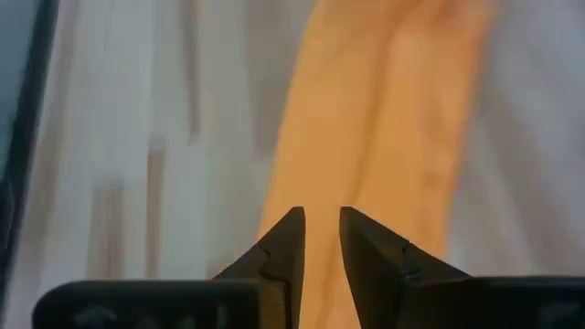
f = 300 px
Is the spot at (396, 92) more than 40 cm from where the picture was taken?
No
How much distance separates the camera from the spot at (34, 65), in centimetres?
It's roughly 27.1 cm from the lens.
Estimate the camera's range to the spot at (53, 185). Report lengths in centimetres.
Roughly 23.1 cm from the viewpoint.
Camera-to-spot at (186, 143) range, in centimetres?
Its depth is about 23.9 cm.
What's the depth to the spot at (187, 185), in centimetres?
The spot at (187, 185) sits about 22.7 cm away.
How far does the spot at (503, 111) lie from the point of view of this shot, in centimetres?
Depth: 23.8 cm.
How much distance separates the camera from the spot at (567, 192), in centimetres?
The camera is 21.5 cm from the spot at (567, 192).
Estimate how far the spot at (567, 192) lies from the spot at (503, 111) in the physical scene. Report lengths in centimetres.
That's roughly 7.4 cm.
